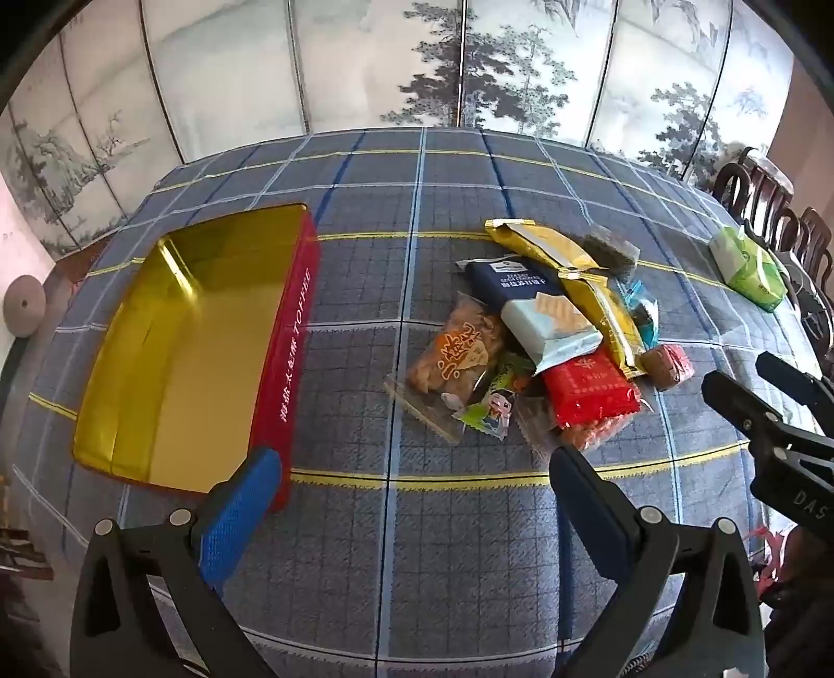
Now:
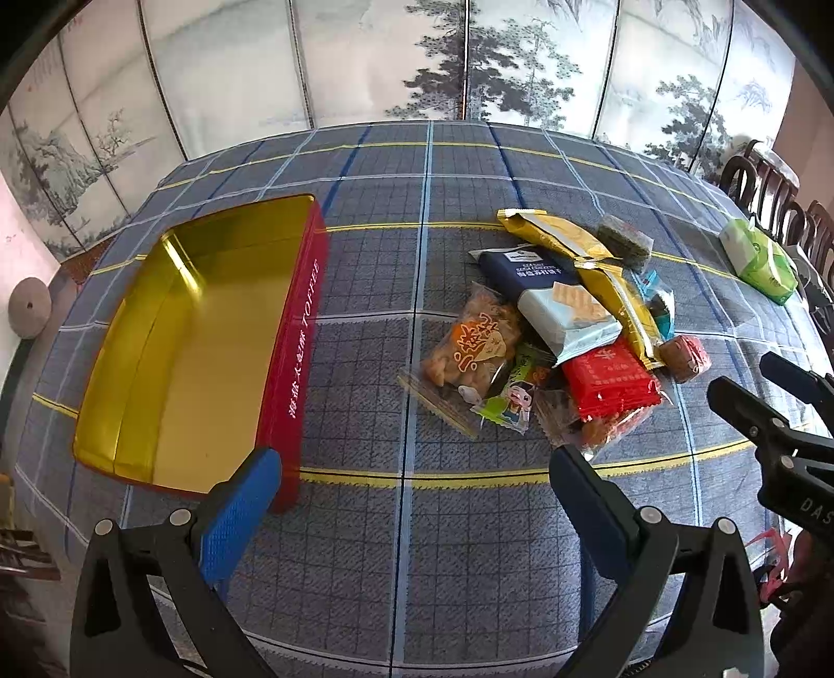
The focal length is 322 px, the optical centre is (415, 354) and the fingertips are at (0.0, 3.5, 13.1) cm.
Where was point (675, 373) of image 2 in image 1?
[656, 381]
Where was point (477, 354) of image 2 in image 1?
[460, 363]
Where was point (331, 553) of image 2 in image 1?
[320, 550]
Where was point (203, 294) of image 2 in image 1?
[198, 300]
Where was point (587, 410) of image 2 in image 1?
[565, 418]
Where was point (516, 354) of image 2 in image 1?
[498, 362]
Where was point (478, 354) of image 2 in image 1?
[461, 362]
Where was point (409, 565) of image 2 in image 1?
[393, 563]
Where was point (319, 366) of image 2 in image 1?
[309, 372]
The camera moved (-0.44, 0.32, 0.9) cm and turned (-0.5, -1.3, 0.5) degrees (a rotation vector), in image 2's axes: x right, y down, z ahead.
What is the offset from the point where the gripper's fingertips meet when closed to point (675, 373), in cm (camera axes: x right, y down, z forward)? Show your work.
Same point in image 1: (656, 381)
Lens distortion: too large to triangulate
Depth by eye ≈ 17.3 cm
Right of the camera ≈ 18.4 cm
Down from the camera ≈ 1.3 cm
Offset = (right, down, depth) − fingertips = (18.4, 1.3, 17.3) − (0.0, 3.5, 13.1) = (18.4, -2.2, 4.2) cm
Between the fingers? no
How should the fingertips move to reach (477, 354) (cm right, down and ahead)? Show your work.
Same point in image 1: (460, 363)
Lens distortion: small
With the camera's turn undone = (460, 363) rotated by (0.5, 1.3, -0.5) degrees = (468, 360)
Parallax in x = 468 − 477 = -9 px, too small to triangulate
Depth by eye ≈ 18.4 cm
Right of the camera = (x − centre x) × depth ÷ focal length = (477 − 415) × 18.4 ÷ 322 = 3.5 cm
Down from the camera = (y − centre y) × depth ÷ focal length = (354 − 354) × 18.4 ÷ 322 = 0.0 cm
Offset = (right, down, depth) − fingertips = (3.5, 0.0, 18.4) − (0.0, 3.5, 13.1) = (3.5, -3.5, 5.3) cm
Between the fingers? no
